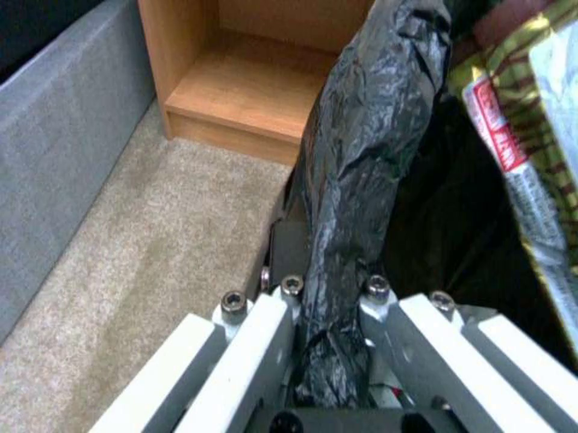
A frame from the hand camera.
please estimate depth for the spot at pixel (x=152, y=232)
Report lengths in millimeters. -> 514 mm.
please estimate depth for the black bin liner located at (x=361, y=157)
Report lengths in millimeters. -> 94 mm.
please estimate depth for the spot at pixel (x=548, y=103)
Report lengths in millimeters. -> 101 mm.
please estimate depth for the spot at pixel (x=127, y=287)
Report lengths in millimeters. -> 456 mm.
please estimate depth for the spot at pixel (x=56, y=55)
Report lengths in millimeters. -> 445 mm.
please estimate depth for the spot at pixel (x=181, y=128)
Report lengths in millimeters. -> 633 mm.
